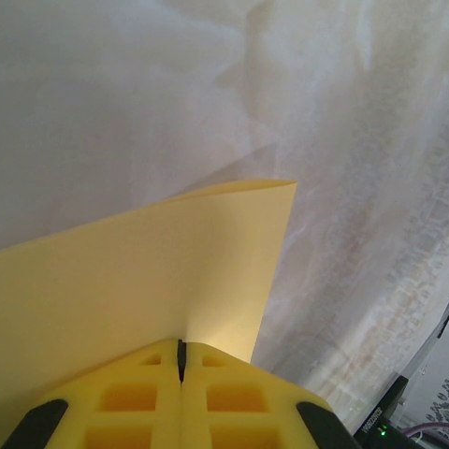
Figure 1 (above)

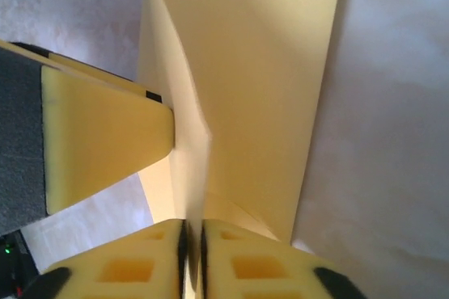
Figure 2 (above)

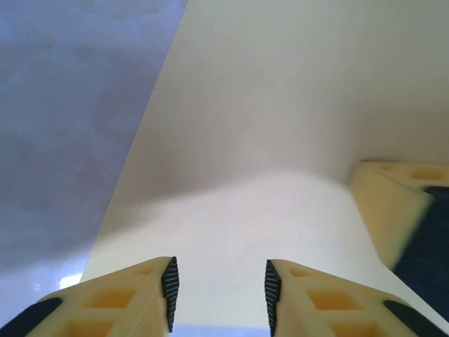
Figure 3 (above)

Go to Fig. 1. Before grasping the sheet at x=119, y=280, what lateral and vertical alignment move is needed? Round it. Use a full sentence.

Pointing the fingers straight at the sheet at x=119, y=280 calls for a shift of 1 centimeter left and 3 centimeters up.

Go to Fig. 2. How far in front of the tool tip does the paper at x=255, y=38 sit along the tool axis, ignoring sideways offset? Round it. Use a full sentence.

For the fingertips to be even with the paper at x=255, y=38, the arm must advance 3 centimeters.

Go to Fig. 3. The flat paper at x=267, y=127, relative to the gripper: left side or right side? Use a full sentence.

Relative to the end effector, the flat paper at x=267, y=127 falls on the right.

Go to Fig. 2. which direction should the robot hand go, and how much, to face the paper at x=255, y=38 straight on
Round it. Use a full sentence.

The horizontal and vertical correction to target the paper at x=255, y=38 is 2 centimeters right and 5 centimeters up.

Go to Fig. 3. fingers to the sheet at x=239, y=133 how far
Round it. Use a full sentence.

The distance separating the sheet at x=239, y=133 from the fingertips is 6 centimeters.

